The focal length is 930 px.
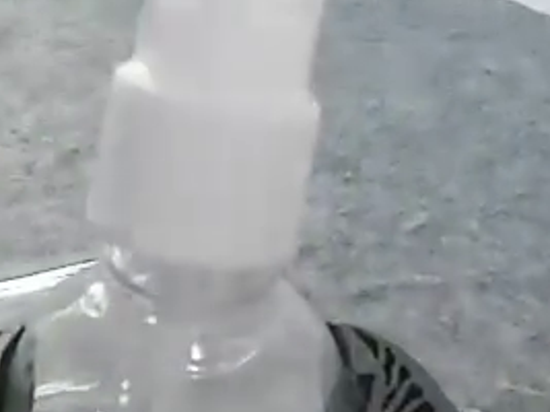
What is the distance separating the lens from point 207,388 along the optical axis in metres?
0.112

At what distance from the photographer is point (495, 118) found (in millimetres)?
406

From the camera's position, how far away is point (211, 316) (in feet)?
0.363

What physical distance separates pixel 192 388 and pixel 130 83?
0.037 meters

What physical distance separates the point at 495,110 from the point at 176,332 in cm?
32.4

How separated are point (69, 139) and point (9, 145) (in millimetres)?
23

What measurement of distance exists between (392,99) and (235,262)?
0.317 m

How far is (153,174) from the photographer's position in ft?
0.344

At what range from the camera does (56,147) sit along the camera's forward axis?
0.356 m

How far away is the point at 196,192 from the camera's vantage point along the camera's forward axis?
0.104 metres

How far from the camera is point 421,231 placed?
0.353 meters

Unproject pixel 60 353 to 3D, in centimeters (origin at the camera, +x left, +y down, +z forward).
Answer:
(2.7, 1.9, 11.6)

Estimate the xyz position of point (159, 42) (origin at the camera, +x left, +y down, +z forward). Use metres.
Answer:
(0.013, -0.018, 0.102)

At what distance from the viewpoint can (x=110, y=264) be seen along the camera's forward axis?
0.111 m

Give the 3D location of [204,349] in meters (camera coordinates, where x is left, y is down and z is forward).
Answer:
(0.008, 0.017, 0.112)

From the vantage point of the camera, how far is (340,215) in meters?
0.358

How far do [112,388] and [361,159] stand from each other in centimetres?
27.9
